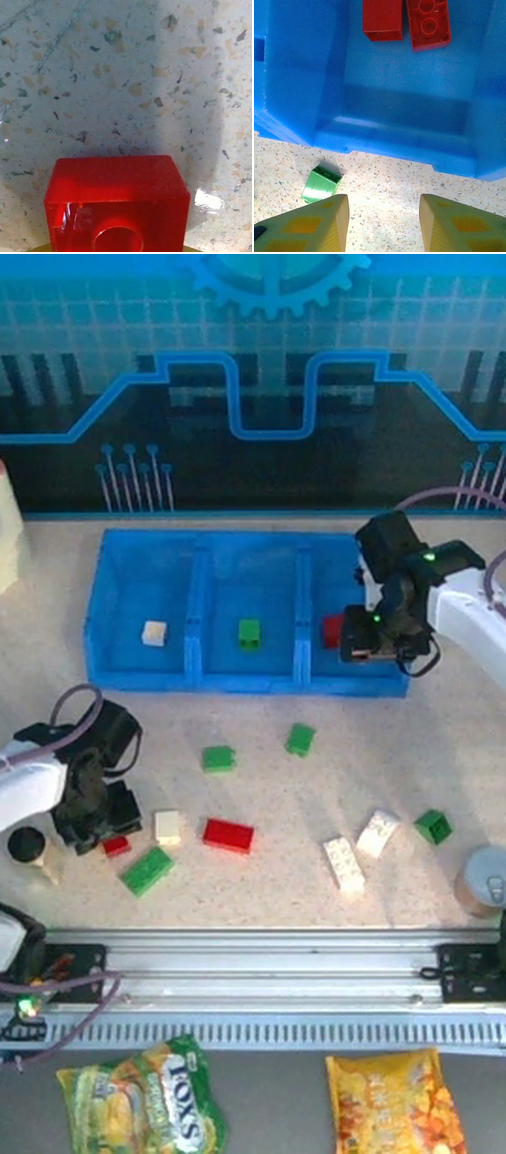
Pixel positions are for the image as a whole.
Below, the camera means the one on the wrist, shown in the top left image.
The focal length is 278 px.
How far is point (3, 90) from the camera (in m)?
0.071
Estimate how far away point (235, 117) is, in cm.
7.8
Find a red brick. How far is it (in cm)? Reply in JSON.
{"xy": [116, 220], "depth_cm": 7.1}
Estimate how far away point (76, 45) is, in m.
0.067
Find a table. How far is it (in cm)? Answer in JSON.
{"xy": [98, 71], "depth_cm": 7.0}
